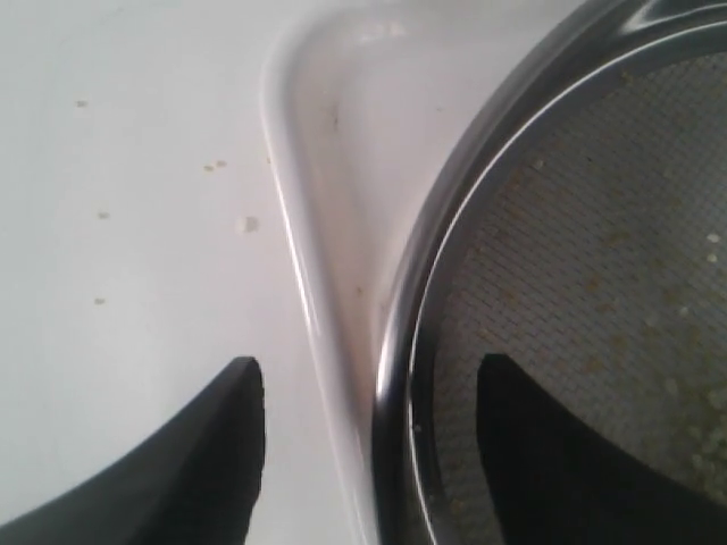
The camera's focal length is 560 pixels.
nearer the camera, point [666, 528] or point [521, 469] = Point [666, 528].
point [306, 395] depth value = 16 cm.
further back: point [84, 410] or point [638, 514] = Point [84, 410].
nearest to cam (point [295, 254]|point [520, 429]) = Point [520, 429].
distance between point [295, 254] and point [84, 410] = 7 cm.
